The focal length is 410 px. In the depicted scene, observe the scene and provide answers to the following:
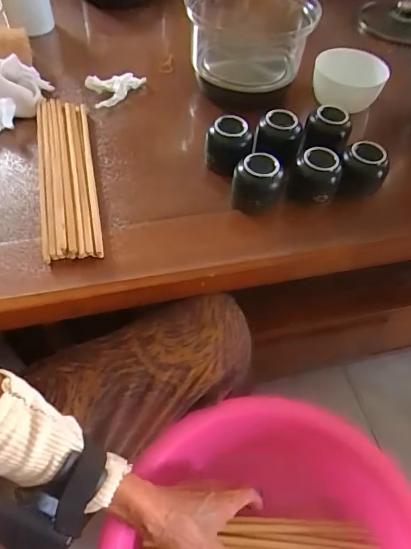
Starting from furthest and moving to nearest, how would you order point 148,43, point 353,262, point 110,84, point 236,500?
1. point 148,43
2. point 110,84
3. point 353,262
4. point 236,500

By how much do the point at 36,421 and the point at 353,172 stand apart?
378 millimetres

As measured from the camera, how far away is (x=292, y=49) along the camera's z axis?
537 mm

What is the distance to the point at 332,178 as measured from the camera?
42.5 cm

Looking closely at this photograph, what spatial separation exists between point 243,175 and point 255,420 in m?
0.264

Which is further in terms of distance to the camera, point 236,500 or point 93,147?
point 93,147

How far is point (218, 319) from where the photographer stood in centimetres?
40.2

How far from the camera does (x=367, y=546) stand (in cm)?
42.1

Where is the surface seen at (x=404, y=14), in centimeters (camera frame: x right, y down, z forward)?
(34.2, -44.7, 70.3)

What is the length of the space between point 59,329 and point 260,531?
317 millimetres

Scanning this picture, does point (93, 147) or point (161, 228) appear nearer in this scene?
point (161, 228)

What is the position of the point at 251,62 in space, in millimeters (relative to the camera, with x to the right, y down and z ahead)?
(64, -294, 567)

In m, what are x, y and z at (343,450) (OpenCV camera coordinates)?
(0.148, 0.188, 0.438)

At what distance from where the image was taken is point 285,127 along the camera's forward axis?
46.3 centimetres

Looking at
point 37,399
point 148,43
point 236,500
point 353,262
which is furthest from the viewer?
point 148,43

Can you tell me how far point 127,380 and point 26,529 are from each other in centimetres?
13.2

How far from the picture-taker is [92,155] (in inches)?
19.08

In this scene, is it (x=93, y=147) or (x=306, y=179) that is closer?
(x=306, y=179)

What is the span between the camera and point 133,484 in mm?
335

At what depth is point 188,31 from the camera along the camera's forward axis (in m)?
0.857

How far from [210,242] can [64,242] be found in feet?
0.463

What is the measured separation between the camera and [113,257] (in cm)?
40.1

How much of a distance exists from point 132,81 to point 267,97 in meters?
0.186
